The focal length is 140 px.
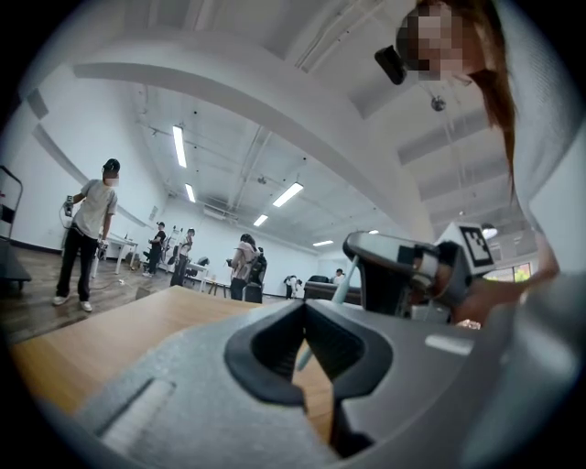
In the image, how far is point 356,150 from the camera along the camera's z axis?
1.200 meters

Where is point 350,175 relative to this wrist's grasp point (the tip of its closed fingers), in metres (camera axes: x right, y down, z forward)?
(0.520, -0.609, 1.111)

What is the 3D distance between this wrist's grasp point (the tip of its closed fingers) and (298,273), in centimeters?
509.6

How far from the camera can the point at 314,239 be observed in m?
5.465

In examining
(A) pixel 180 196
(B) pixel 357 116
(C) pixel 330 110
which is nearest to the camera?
(C) pixel 330 110

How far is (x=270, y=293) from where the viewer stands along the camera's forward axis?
14.695 ft

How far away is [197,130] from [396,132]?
3.590 m

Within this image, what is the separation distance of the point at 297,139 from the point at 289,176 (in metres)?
2.247

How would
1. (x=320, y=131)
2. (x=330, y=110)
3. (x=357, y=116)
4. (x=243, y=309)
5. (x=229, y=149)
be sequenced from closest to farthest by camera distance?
1. (x=243, y=309)
2. (x=320, y=131)
3. (x=330, y=110)
4. (x=357, y=116)
5. (x=229, y=149)

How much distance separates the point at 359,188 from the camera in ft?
4.444

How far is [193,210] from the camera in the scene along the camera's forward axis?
4.068 metres

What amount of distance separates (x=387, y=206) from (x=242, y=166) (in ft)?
9.622

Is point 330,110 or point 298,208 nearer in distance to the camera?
point 330,110

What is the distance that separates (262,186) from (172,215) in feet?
10.437

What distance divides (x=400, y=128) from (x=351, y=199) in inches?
80.62

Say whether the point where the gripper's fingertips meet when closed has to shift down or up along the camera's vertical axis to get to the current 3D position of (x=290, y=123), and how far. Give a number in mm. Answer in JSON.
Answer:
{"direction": "up", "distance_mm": 847}

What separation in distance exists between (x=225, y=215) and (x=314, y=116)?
14.406 ft

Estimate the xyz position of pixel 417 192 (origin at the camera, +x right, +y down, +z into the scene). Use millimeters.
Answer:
(2985, -984, 2643)

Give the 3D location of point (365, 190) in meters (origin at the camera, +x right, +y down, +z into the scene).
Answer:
(0.756, -0.463, 1.354)

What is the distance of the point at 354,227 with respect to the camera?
15.654 feet

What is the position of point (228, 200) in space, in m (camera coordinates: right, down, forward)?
(-2.288, -1.134, 4.405)

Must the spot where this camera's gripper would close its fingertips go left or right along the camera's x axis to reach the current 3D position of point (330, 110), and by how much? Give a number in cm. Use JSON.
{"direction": "right", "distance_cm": 35.5}

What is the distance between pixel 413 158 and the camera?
1.900 meters

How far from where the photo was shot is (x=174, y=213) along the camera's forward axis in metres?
3.675

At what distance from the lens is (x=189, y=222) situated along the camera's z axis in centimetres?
395.1

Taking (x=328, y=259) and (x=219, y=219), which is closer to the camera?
(x=219, y=219)

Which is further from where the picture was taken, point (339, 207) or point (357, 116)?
point (339, 207)
